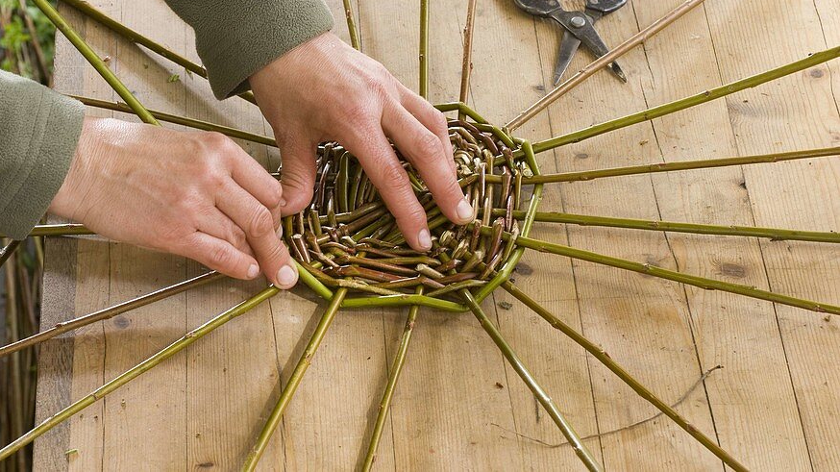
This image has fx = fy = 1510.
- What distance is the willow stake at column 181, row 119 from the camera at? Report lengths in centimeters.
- ~110.2 centimeters
